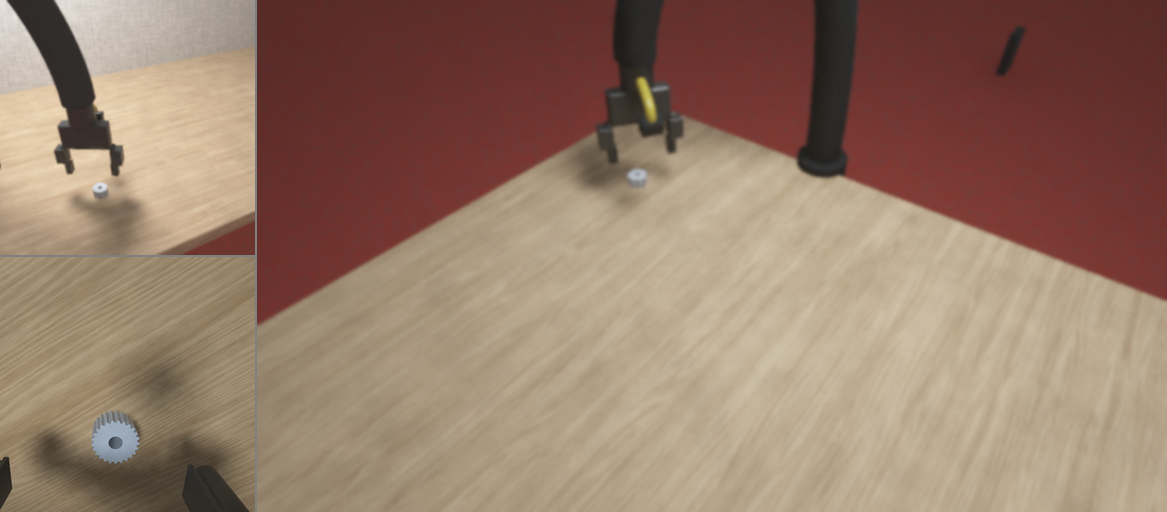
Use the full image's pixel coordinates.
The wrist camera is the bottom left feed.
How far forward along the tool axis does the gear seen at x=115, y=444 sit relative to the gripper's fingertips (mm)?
Around 42 mm
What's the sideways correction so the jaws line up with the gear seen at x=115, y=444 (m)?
Right 0.011 m
